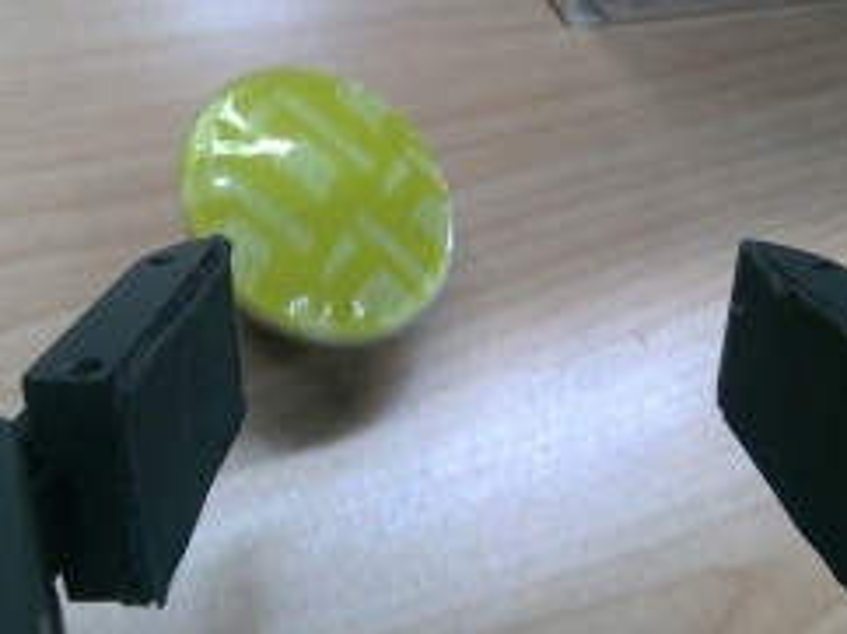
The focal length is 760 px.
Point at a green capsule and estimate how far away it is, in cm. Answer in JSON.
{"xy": [320, 208], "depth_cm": 13.4}
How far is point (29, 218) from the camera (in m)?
0.17
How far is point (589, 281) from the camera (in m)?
0.18
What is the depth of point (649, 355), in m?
0.17
